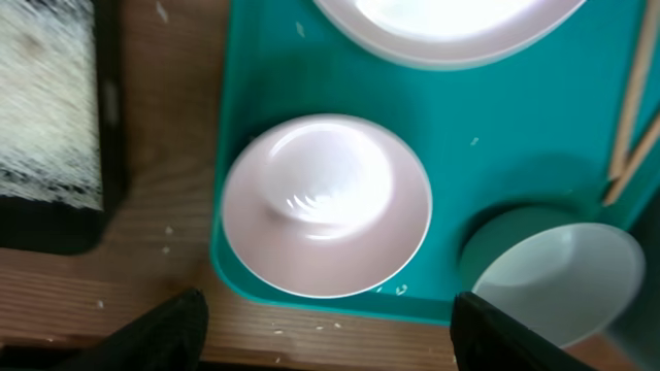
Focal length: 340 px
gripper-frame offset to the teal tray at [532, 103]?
134 millimeters right, then 25 millimeters up, then 152 millimeters forward
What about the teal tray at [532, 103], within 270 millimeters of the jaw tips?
yep
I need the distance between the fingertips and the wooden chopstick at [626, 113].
251 millimeters
